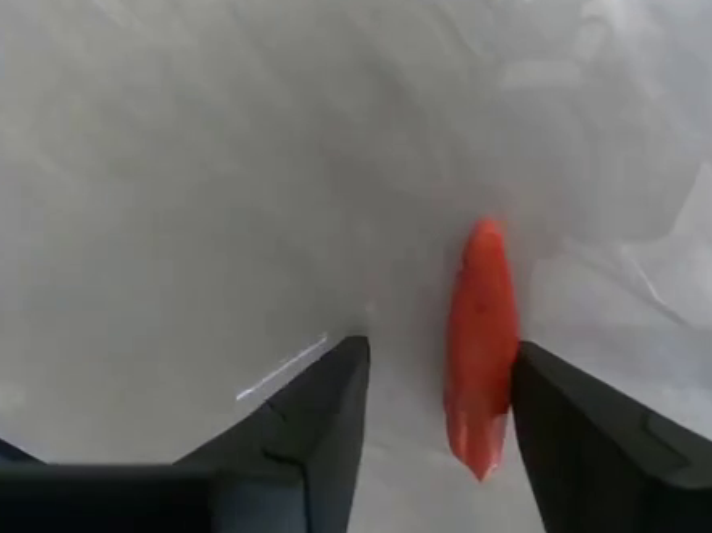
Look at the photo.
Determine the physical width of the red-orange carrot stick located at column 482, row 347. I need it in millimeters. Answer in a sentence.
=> To grasp the red-orange carrot stick located at column 482, row 347, the gripper must open about 13 millimeters.
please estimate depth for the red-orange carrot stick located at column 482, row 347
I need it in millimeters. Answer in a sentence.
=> The z-distance from the camera to the red-orange carrot stick located at column 482, row 347 is 96 millimeters.
